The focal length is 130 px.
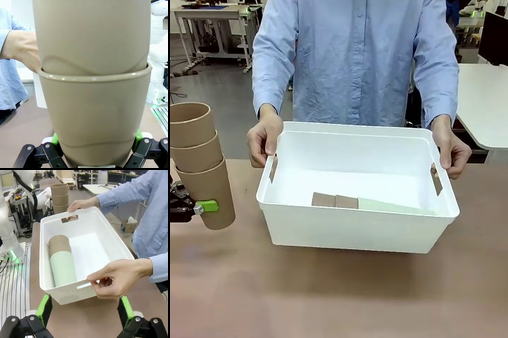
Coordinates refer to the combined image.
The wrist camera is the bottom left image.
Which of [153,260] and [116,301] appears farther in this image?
[116,301]

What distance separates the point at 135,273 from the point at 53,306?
0.361 m

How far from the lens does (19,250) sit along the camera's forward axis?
33.43 inches

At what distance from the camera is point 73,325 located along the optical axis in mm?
418

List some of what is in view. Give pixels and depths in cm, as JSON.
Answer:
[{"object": "basket", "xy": [66, 292], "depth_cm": 32.0}, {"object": "mint cup", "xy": [63, 268], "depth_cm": 37.9}]

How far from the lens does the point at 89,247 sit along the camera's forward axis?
523 mm

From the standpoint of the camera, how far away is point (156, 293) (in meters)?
0.511

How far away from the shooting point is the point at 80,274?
1.394ft

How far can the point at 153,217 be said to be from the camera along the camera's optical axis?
1.676 feet

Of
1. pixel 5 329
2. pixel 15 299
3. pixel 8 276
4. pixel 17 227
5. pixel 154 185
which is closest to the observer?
pixel 5 329

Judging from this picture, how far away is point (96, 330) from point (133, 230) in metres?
2.434

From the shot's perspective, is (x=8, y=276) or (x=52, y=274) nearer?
(x=52, y=274)

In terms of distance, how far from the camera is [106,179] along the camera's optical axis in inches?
169.49

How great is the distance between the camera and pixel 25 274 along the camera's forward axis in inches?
29.82

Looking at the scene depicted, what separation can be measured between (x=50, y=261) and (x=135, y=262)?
27.5 cm

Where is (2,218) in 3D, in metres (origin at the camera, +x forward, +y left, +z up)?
(0.598, 0.467, 0.212)

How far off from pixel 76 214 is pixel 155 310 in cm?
55.3

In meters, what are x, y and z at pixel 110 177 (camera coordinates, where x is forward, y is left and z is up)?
(5.232, -1.330, 3.718)
